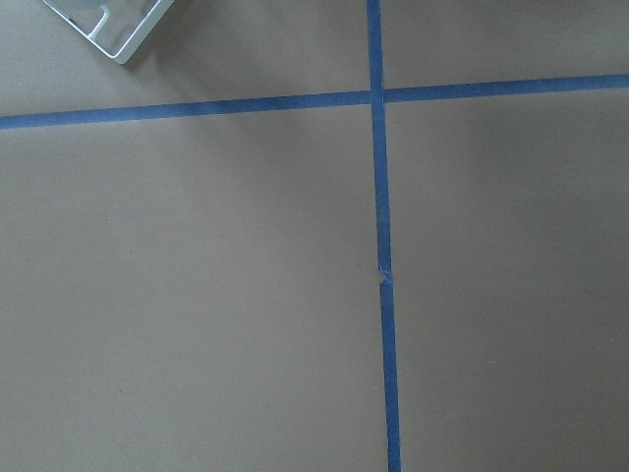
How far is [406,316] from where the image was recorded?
0.345 m

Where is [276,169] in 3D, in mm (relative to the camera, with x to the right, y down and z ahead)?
(-29, -52, 344)

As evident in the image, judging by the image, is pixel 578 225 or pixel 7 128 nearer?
pixel 578 225

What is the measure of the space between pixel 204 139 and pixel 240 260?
9.5 centimetres

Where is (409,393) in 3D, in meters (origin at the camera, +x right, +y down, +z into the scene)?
(0.072, 0.118, 0.348)

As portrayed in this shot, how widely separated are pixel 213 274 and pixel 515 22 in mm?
289

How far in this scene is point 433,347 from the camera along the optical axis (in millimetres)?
345

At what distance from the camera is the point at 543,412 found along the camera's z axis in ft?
1.124

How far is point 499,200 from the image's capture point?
33.5 centimetres

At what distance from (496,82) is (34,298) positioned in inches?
15.33

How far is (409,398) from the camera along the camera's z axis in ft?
1.141

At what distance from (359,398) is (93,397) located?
0.210 metres

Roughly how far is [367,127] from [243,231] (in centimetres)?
12.1

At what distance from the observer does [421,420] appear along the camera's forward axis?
1.143ft

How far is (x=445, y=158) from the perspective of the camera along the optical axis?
33.6cm

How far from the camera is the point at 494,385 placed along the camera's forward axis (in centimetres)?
34.3

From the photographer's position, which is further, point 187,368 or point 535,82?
point 187,368

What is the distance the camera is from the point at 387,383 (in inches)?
13.70

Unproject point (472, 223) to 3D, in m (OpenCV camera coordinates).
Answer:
(0.116, -0.011, 0.338)

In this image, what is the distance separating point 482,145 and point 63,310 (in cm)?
34.5

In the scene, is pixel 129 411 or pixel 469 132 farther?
pixel 129 411
